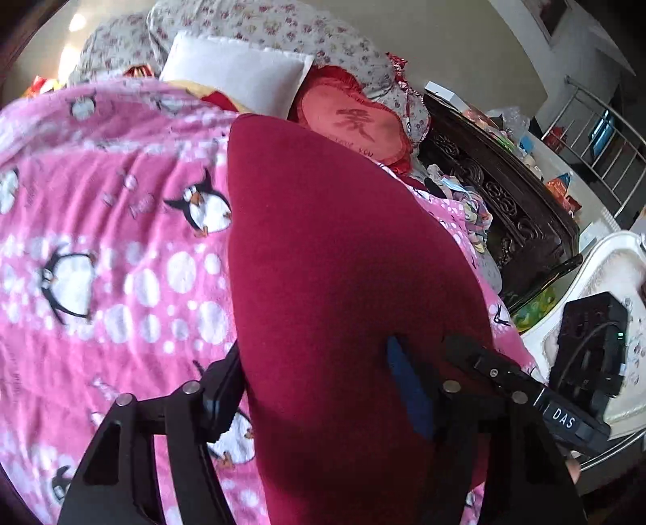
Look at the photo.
In this picture, how far from the camera is the point at (337,420) in cm?
Answer:
I'd say 9.3 centimetres.
Is the separation between the point at (204,430) and the camera under 10 centimetres? Yes or no?
Answer:
yes
Order the dark carved wooden headboard at (505,194) and the red heart cushion at (354,121) by distance to the camera: which is closest?
Answer:
Closer: the red heart cushion
nearer the camera? the point at (370,460) or the white pillow at (239,69)
Answer:
I'd say the point at (370,460).
Depth estimate for the point at (253,356), please. [cm]
Answer:
10.0 centimetres or so.
what is distance between the white pillow at (239,69) and the point at (337,420)
[cm]
Answer:
Looks like 68.3 centimetres.
Is the point at (258,267) set back farther from the camera than the point at (469,248)? Yes or no?
Answer:
no
